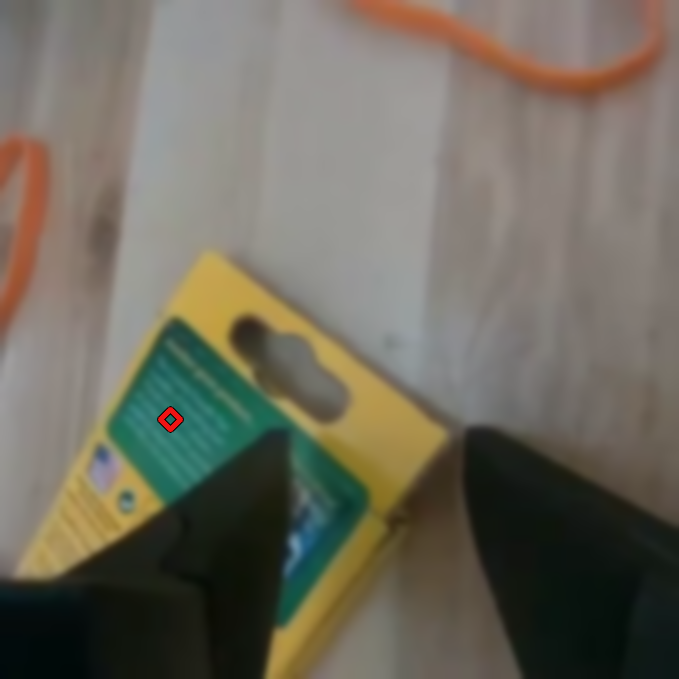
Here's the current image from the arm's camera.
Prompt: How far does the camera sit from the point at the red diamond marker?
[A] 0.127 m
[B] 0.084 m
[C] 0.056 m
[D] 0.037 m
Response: [A]

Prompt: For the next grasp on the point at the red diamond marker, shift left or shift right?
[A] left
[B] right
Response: [A]

